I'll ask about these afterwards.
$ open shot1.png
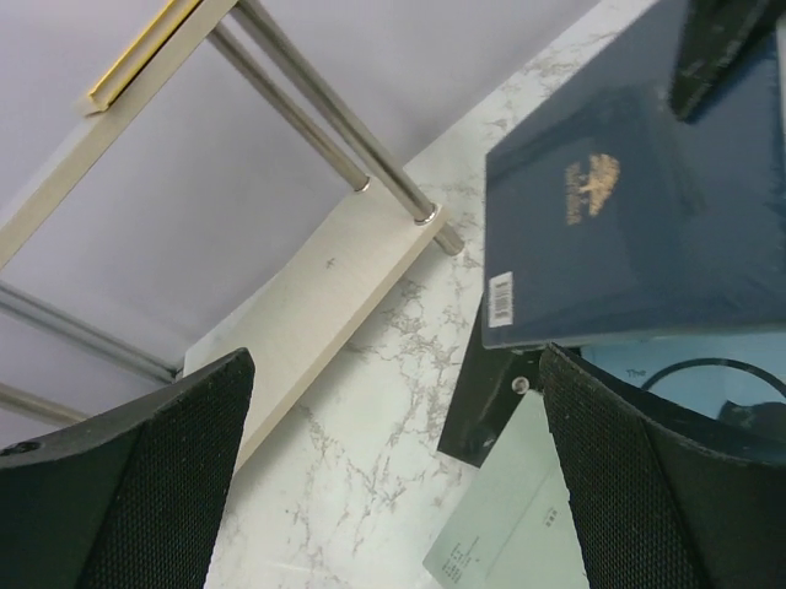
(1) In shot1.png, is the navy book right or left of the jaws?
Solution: right
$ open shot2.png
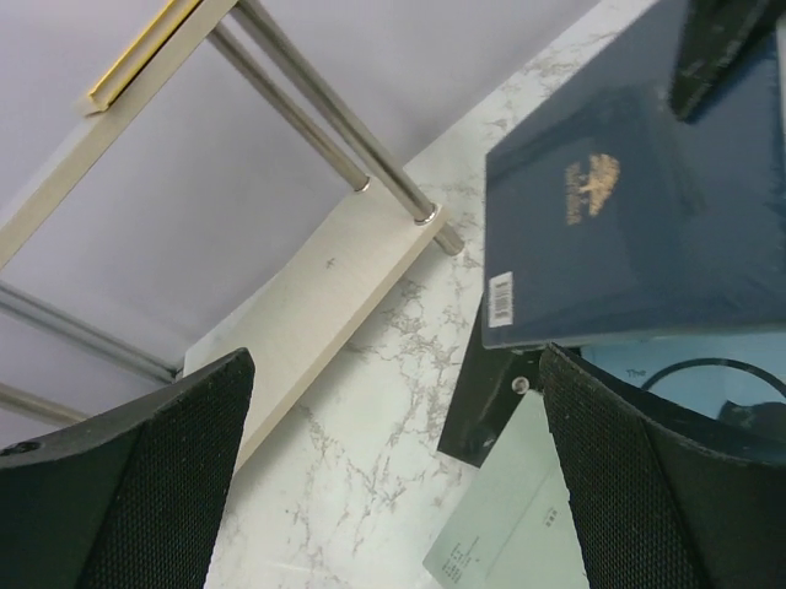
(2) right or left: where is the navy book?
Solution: right
